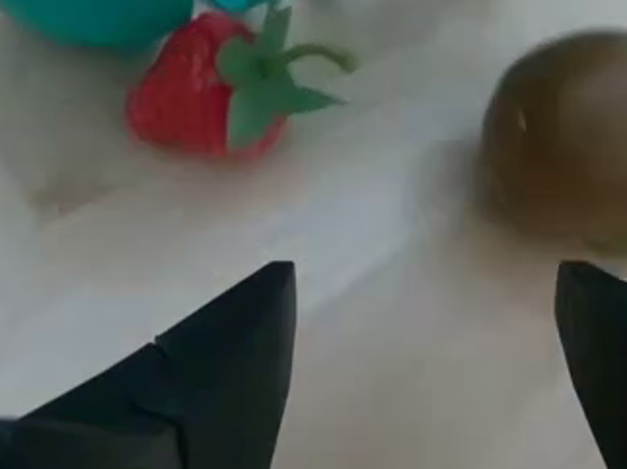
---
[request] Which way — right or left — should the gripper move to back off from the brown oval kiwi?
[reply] left
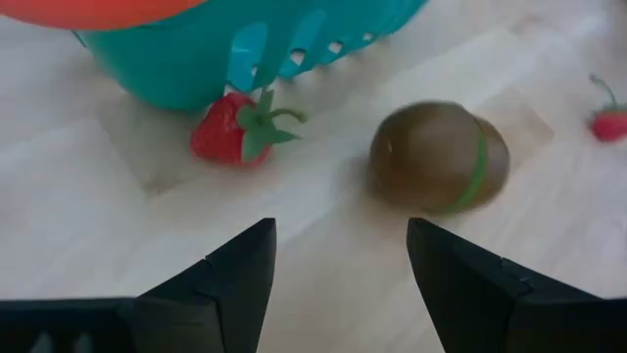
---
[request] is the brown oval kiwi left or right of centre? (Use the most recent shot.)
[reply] right
